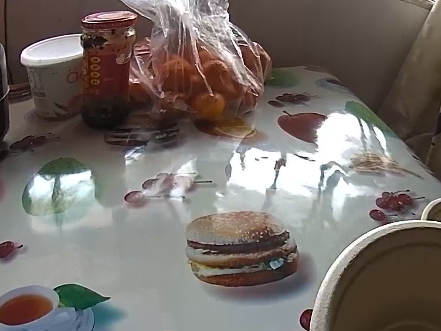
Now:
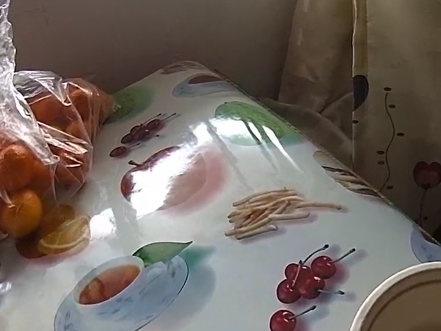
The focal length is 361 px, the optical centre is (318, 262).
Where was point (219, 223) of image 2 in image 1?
[344, 160]
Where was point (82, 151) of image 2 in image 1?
[260, 90]
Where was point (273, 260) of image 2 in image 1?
[375, 187]
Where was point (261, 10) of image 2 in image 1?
[382, 50]
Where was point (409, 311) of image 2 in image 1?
out of view
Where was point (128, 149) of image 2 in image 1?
[281, 104]
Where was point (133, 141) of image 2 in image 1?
[285, 101]
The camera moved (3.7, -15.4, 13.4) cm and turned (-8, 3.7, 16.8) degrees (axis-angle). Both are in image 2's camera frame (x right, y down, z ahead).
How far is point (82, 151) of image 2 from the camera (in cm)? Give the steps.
Same point in image 1: (260, 90)
Lens distortion: too large to triangulate
Depth ~ 26.9 cm
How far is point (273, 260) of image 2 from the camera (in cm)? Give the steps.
Same point in image 1: (375, 187)
Lens distortion: small
With the camera's turn undone = (375, 187) rotated by (8, -3.7, -16.8) degrees = (321, 123)
Shift in y = 123 - 260 = -137 px
Pixels from centre = 123 - 262 = -139 px
Depth = (focal length * move down - pixels from centre * move ahead) / shift = (361 * (-15.4) - (-139) * 13.4) / (-137) = (-5559.4 - (-1862.6)) / (-137) = -3696.8 / (-137) = 27.0 cm
